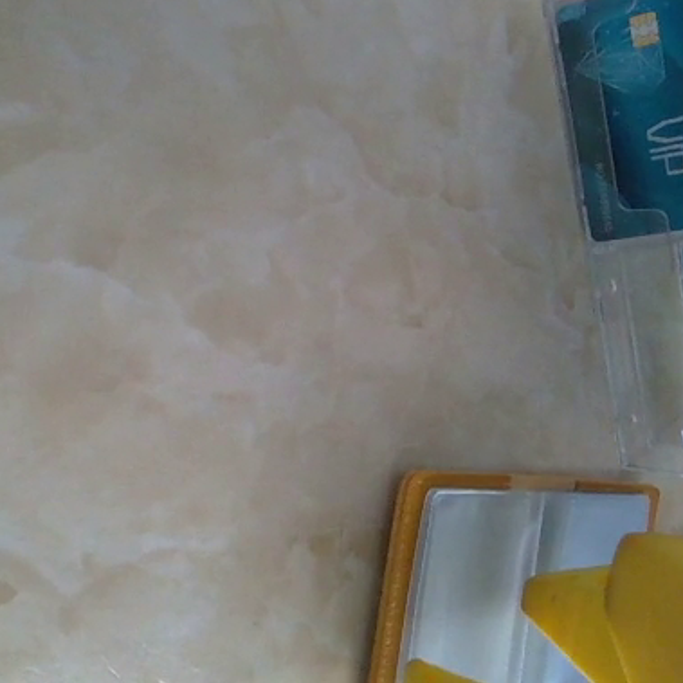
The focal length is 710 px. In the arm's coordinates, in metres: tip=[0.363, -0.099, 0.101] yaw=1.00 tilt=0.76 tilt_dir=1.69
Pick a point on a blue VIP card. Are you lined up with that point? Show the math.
Blue VIP card: at (667, 103)
Where the gripper would land if lowered vertically: (42, 453)
Gap right in the picture: about 0.212 m
Gap up in the picture: about 0.109 m
Picture right, in the arm's axes = (cos(yaw), sin(yaw)) = (cos(1.00), sin(1.00)) = (0.540, 0.841)
Picture up, in the arm's axes = (-sin(yaw), cos(yaw)) = (-0.841, 0.540)
Move = gap right * picture right + gap up * picture up = 0.212 * (0.540, 0.841) + 0.109 * (-0.841, 0.540) = (0.023, 0.237) m
Target = tip + move = (0.363, -0.099) + (0.023, 0.237) = (0.386, 0.138) m
Length of the move = sqrt(0.023^2 + 0.237^2) = 0.238 m
Lined up (within 0.02 m)? 0.238 >= 0.02, so no
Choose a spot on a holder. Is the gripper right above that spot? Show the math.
Holder: at (487, 590)
Where the gripper would land if lowered vertically: (42, 453)
Gap right in the picture: about 0.151 m
Gap up in the picture: about -0.063 m
Picture right, in the arm's axes = (cos(yaw), sin(yaw)) = (cos(1.00), sin(1.00)) = (0.540, 0.841)
Picture up, in the arm's axes = (-sin(yaw), cos(yaw)) = (-0.841, 0.540)
Move = gap right * picture right + gap up * picture up = 0.151 * (0.540, 0.841) + (-0.063) * (-0.841, 0.540) = (0.135, 0.093) m
Target = tip + move = (0.363, -0.099) + (0.135, 0.093) = (0.498, -0.006) m
Length of the move = sqrt(0.135^2 + 0.093^2) = 0.164 m
Lined up (within 0.02 m)? 0.164 >= 0.02, so no
